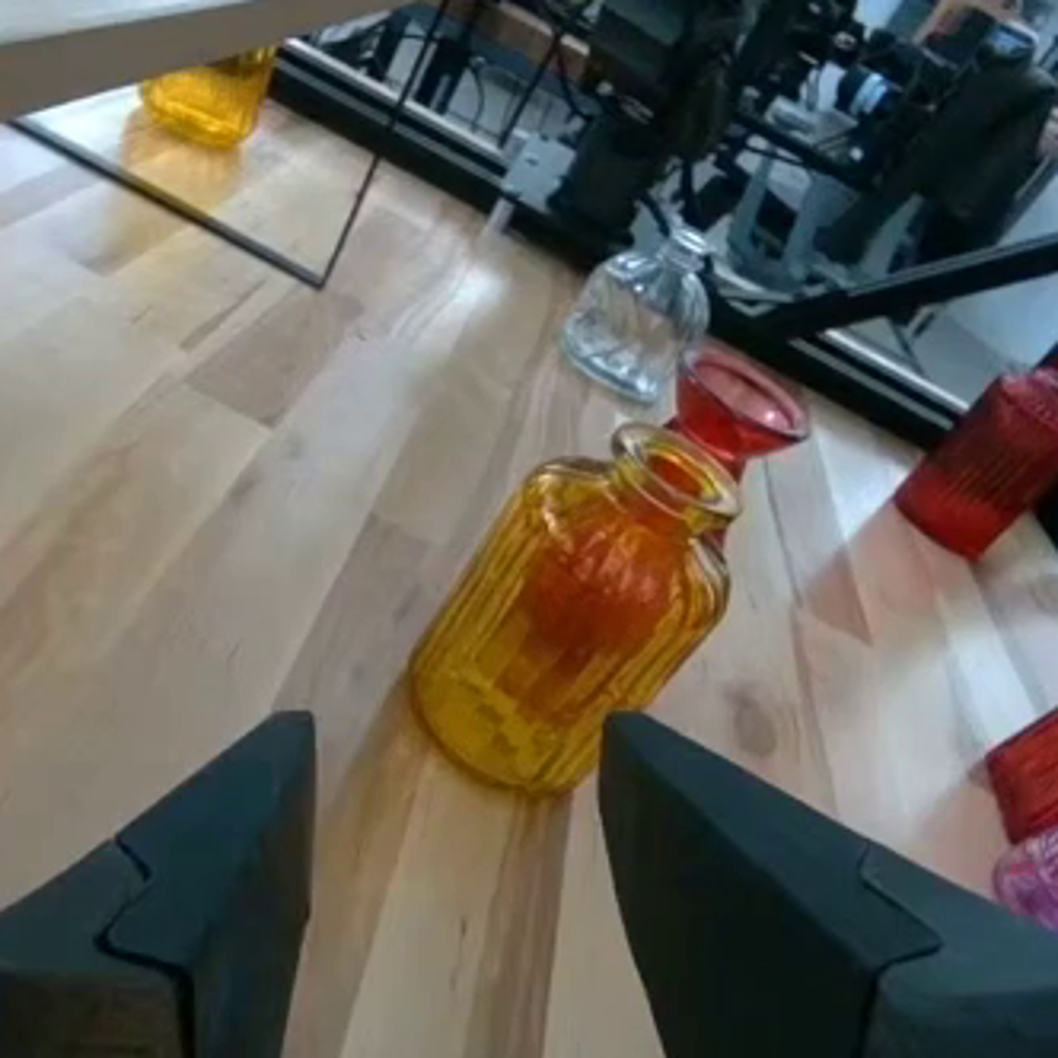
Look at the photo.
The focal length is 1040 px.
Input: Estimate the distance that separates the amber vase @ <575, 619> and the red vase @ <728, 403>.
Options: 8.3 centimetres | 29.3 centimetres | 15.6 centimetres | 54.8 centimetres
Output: 8.3 centimetres
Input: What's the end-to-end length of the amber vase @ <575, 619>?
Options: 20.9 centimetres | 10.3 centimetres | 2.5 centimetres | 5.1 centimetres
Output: 10.3 centimetres
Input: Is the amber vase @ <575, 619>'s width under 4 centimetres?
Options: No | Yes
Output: No
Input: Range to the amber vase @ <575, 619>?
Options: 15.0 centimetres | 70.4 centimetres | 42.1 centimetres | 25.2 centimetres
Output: 25.2 centimetres
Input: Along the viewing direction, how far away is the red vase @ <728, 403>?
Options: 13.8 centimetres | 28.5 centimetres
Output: 28.5 centimetres
